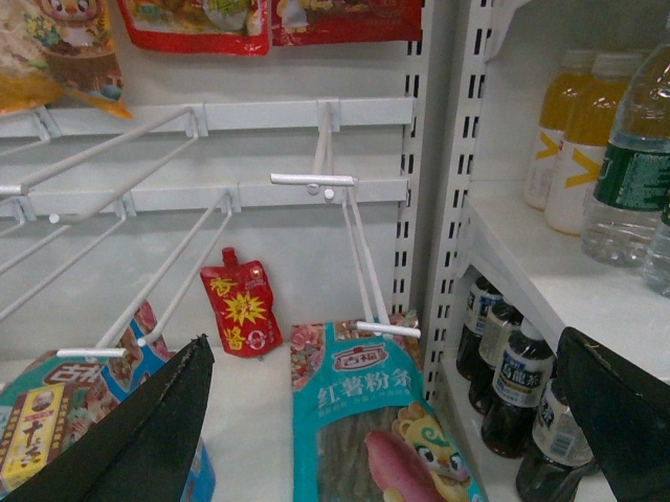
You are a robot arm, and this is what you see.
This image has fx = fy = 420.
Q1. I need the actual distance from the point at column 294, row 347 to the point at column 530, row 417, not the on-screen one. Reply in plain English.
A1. Straight-line distance, the point at column 294, row 347 to the point at column 530, row 417: 13.4 inches.

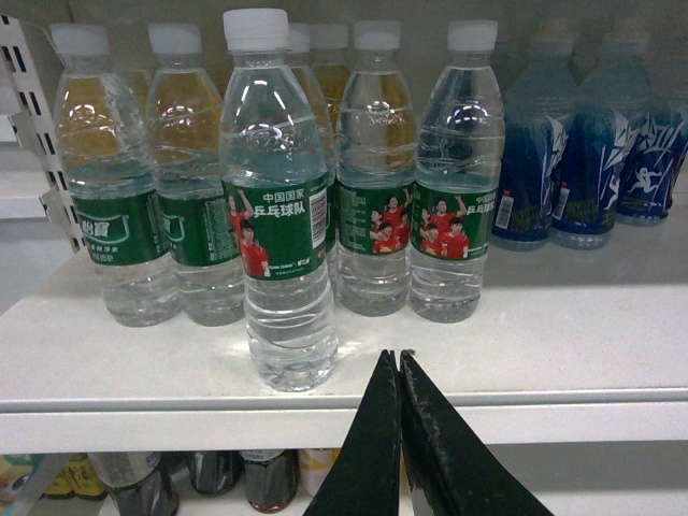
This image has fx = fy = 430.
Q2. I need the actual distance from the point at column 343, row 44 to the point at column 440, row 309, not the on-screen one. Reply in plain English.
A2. Straight-line distance, the point at column 343, row 44 to the point at column 440, row 309: 9.0 inches.

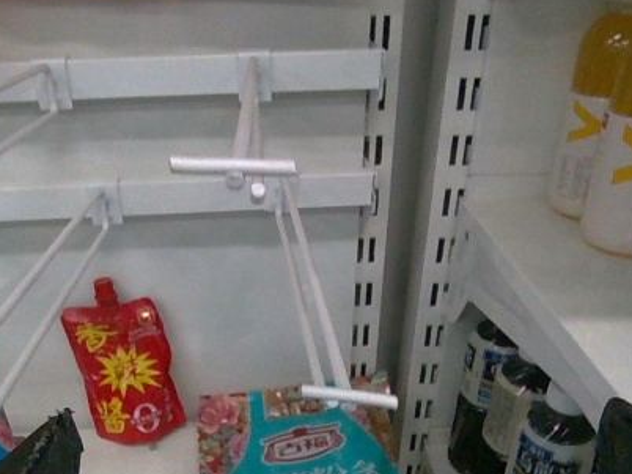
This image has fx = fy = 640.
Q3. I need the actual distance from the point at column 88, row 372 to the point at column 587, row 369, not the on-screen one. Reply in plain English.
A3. Straight-line distance, the point at column 88, row 372 to the point at column 587, row 369: 18.0 inches.

